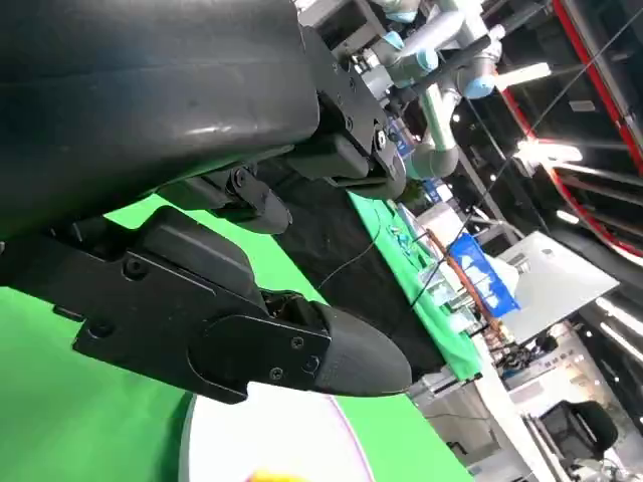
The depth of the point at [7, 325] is eighteen centimetres.
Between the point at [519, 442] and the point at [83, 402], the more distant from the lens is the point at [519, 442].
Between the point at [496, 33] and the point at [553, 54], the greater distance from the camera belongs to the point at [553, 54].
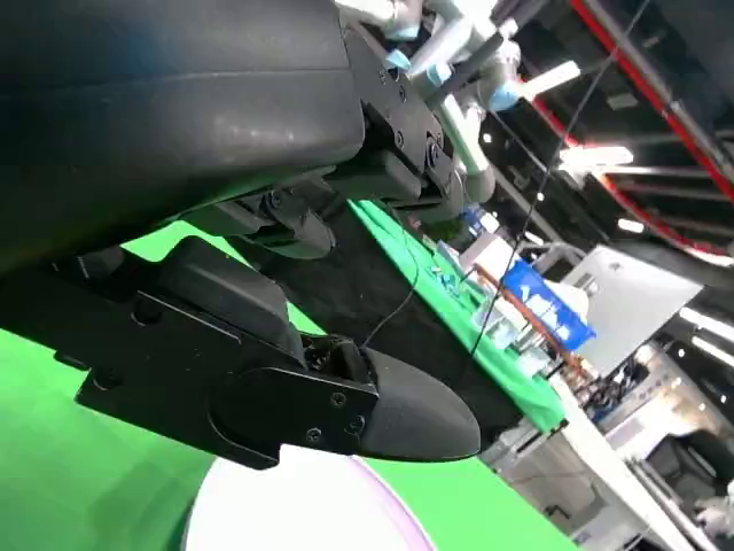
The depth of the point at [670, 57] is three hundred fifty-two centimetres.
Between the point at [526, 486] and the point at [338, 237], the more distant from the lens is the point at [526, 486].
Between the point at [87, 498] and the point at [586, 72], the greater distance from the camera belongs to the point at [586, 72].
